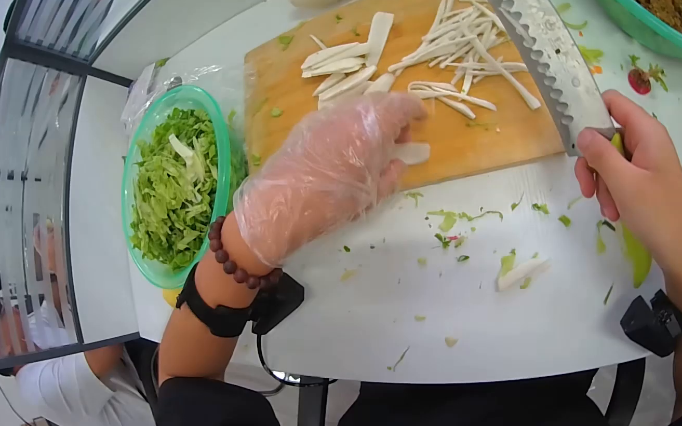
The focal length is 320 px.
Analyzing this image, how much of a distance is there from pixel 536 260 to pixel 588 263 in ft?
0.165

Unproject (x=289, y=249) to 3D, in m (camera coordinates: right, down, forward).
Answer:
(-0.034, 0.024, 0.210)

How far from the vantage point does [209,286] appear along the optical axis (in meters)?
0.236

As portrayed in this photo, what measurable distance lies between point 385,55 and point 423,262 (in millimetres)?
202

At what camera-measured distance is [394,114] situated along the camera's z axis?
0.210m

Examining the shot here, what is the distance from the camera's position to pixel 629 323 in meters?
0.163

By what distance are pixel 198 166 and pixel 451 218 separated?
10.06 inches

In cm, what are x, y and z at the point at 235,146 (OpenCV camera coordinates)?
(-12.0, -7.5, 34.2)

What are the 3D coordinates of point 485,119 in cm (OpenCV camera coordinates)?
(11.9, -8.0, 24.0)

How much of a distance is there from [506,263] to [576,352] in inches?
4.38

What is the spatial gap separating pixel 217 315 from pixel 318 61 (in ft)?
0.837

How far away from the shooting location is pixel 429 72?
0.264m

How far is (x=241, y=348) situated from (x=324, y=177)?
279 millimetres

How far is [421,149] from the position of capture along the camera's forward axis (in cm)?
25.7

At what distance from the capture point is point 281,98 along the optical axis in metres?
0.334

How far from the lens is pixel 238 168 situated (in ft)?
1.083

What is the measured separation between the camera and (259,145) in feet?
1.132

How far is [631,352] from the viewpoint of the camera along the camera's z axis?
179 mm
